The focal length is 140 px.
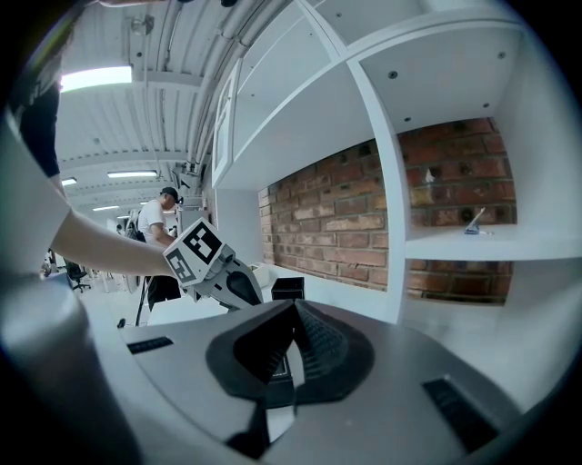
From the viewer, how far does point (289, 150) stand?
0.364 metres

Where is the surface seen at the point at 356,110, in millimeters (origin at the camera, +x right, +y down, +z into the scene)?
(124, -240, 204)

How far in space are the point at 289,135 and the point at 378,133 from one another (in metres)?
0.250

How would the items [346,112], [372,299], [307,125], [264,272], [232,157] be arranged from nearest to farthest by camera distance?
[346,112] < [307,125] < [372,299] < [232,157] < [264,272]

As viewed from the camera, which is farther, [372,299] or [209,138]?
[209,138]

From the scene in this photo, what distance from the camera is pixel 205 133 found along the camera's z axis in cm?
152.0

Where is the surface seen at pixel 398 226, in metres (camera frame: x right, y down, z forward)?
(0.095, -0.005, 0.107)

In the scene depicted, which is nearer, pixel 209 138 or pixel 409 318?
pixel 409 318

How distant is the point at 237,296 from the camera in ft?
0.711

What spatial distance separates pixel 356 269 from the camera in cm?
44.1

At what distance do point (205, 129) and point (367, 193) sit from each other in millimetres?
2196

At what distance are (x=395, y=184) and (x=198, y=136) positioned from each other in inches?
106.55

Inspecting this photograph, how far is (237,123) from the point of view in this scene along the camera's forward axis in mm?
402

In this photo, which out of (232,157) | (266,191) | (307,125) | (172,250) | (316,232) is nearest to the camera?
(172,250)

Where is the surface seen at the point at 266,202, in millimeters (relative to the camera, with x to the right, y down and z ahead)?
(-167, -179, 832)

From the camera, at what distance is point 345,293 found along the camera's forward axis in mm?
394

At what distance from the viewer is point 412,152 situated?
0.889 feet

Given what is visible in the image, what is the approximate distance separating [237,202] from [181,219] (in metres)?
1.926

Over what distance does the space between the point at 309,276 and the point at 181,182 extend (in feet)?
12.467

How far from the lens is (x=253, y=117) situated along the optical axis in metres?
0.440

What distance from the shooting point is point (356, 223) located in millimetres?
427

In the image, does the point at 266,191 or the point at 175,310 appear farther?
the point at 266,191

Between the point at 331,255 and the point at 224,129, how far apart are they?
2.117 ft
